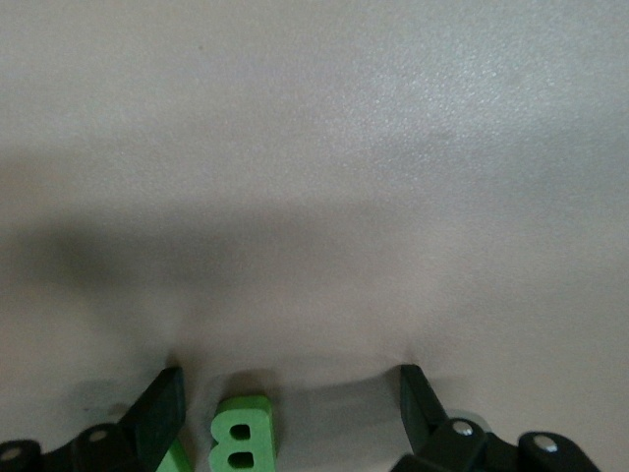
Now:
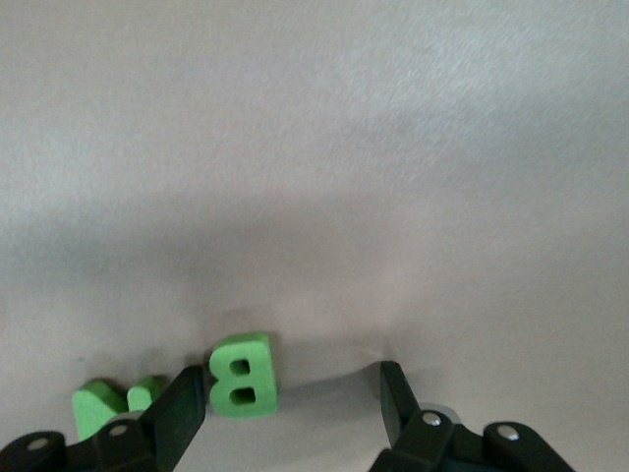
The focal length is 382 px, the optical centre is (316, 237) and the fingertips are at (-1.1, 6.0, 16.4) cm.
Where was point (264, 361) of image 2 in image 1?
[265, 427]
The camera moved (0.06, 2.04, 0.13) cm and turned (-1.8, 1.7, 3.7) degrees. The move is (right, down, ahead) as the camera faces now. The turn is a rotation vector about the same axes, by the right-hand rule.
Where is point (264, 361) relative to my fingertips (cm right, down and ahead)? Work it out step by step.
Match in image 1: (265, 427)
Lens distortion: small
Corrected for the turn = (265, 427) rotated by (1.8, -1.7, -3.7) degrees = (266, 416)
Shift in y = 416 - 361 = 55 px
Pixels from centre = 416 - 237 = 179 px
Depth = (focal length · move down - pixels from centre · move ahead) / shift = (382 · 2.04 - 179 · 0.13) / 55 = (779.28 - 23.27) / 55 = 756.01 / 55 = 13.7 cm
Right of the camera = (x - centre x) · depth / focal length = (264 - 316) · 13.7 / 382 = -1.9 cm
Down from the camera = (y - centre y) · depth / focal length = (361 - 237) · 13.7 / 382 = 4.4 cm
From the fingertips = (right, down, depth) - fingertips = (-1.9, 4.4, 13.7) - (-1.1, 6.0, 16.4) = (-0.8, -1.6, -2.7) cm
Would closing now pinch that exact spot? no
